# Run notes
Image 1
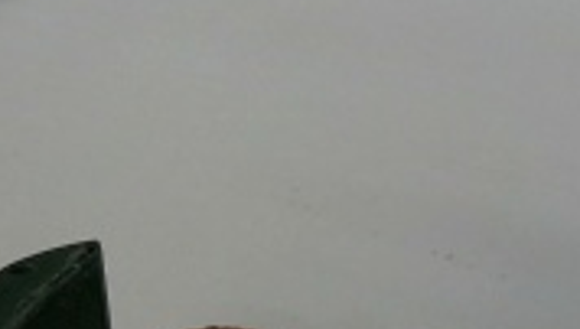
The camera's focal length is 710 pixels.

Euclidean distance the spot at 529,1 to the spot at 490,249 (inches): 5.1
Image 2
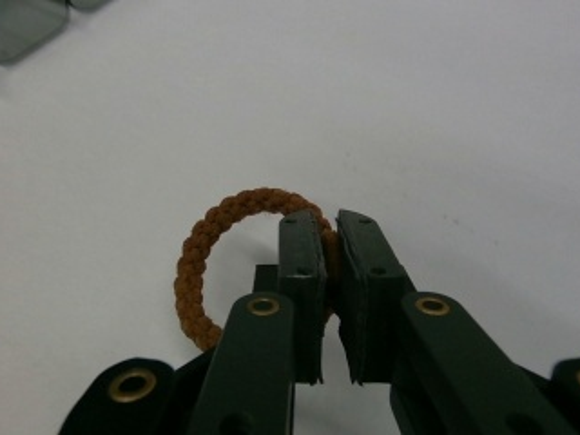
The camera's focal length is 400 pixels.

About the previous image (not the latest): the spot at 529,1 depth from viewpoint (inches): 10.8
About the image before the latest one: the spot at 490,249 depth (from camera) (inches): 7.4
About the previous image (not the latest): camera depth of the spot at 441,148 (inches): 8.7
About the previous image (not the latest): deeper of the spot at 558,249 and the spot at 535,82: spot at 535,82
